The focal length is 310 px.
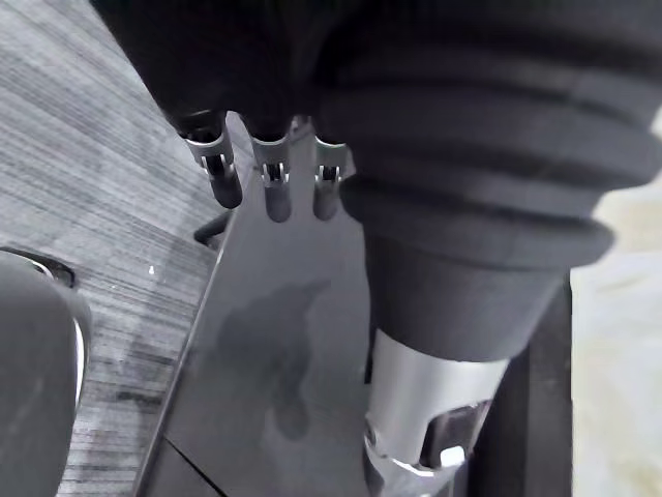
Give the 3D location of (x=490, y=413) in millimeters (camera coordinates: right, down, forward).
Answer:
(59, 61, 123)

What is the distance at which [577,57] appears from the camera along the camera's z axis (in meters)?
0.04

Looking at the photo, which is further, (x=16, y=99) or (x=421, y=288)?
(x=16, y=99)

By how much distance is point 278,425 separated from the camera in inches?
8.98

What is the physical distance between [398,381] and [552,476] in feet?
0.25

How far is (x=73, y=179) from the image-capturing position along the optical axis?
515 millimetres

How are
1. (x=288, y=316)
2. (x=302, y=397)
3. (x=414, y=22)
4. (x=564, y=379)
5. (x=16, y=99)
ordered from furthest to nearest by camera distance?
(x=16, y=99)
(x=288, y=316)
(x=302, y=397)
(x=564, y=379)
(x=414, y=22)

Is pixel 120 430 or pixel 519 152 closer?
pixel 519 152

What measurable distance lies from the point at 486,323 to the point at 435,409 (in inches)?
1.00

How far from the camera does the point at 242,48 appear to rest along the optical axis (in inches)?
2.47

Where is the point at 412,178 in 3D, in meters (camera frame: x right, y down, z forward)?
(0.013, -0.014, 0.057)

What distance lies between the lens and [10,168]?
0.46 metres

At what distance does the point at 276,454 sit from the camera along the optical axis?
0.22 meters

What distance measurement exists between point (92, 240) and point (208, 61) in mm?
603

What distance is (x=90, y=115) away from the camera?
1.767 feet

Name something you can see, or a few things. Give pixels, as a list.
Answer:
- cabinet (268, 353)

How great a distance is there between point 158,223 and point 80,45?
33.3cm

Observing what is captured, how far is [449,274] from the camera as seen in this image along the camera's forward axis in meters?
0.06
